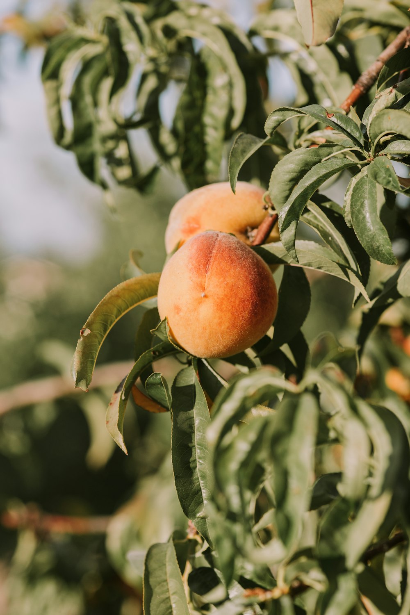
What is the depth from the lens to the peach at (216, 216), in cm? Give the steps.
Opposite edges: (167, 225), (267, 211)
True size parallel to the image plane ≈ 5.8 cm
Size in pixels = √((267 − 167)² + (225 − 211)²) = 101 px
Focal length ≈ 1450 px
Depth = focal length × true size / size in pixels = 1450 × 5.8 / 101 = 83.3 cm
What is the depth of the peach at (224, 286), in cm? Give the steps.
Opposite edges: (217, 231), (217, 357)
True size parallel to the image plane ≈ 6.7 cm
Size in pixels = 357 − 231 = 126 px
Depth = focal length × true size / size in pixels = 1450 × 6.7 / 126 = 77.1 cm
